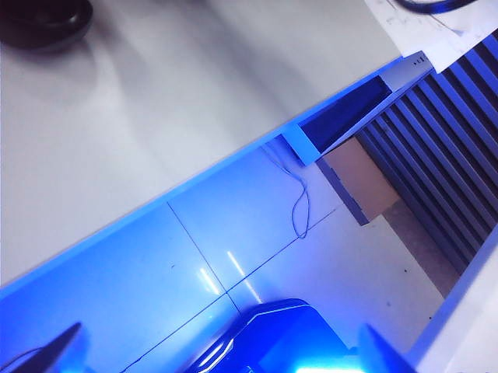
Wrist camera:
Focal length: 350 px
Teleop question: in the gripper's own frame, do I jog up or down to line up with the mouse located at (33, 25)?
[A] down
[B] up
B

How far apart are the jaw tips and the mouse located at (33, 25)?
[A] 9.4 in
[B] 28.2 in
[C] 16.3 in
A

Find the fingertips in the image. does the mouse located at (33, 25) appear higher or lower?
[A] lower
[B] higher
B

